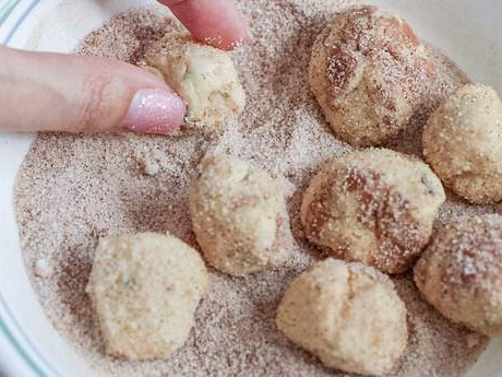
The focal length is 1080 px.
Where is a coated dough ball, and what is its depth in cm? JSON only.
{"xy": [373, 208], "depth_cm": 31.2}
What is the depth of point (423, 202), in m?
0.312
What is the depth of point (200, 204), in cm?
31.1
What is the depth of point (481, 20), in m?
0.345
